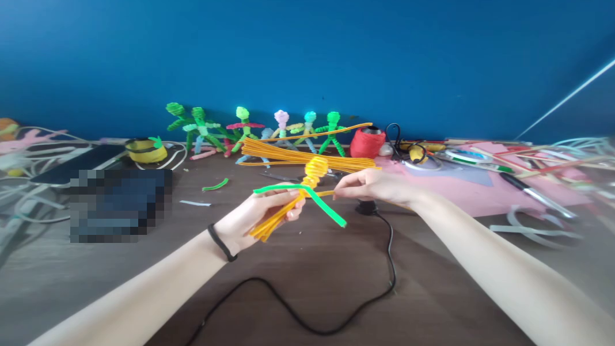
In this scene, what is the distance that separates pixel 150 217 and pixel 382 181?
353mm

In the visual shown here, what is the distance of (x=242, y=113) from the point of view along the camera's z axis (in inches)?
14.59

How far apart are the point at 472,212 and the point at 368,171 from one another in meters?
0.231

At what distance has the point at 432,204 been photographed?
0.226 metres

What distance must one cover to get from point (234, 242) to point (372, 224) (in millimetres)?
204

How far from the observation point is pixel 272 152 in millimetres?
404

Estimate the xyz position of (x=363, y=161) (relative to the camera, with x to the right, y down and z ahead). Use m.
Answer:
(0.126, -0.037, 0.417)

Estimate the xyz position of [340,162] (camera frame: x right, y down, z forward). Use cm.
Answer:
(7.4, -3.4, 41.9)

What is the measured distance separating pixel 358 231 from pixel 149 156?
431mm

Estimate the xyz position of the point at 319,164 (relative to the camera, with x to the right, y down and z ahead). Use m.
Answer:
(0.014, -0.014, 0.216)

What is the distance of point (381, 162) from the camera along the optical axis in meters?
0.439

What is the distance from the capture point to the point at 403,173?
0.402 m

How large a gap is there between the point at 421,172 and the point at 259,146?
0.363m

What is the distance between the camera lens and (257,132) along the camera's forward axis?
1.384ft

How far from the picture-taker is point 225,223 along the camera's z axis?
7.77 inches

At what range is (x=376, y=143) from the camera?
1.308 ft

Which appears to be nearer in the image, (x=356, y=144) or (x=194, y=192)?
(x=194, y=192)

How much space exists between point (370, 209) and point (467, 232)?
0.121 meters

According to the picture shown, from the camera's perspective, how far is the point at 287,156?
40.8cm
